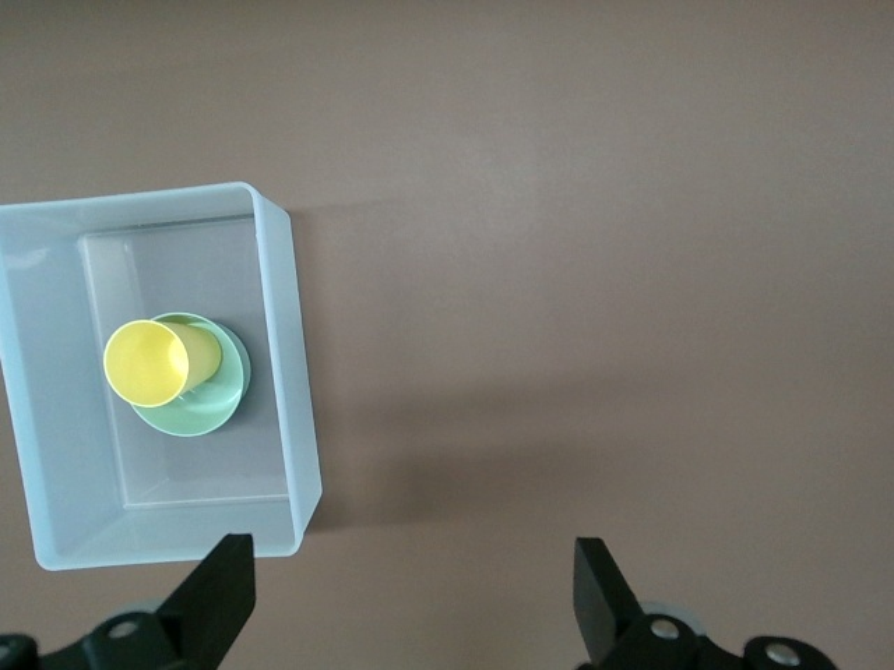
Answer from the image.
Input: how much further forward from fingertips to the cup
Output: 13.0 inches along the approach axis.
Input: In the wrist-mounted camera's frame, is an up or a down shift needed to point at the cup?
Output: Move up in the image.
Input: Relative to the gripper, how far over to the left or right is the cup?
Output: About 10.2 inches to the left, I think.
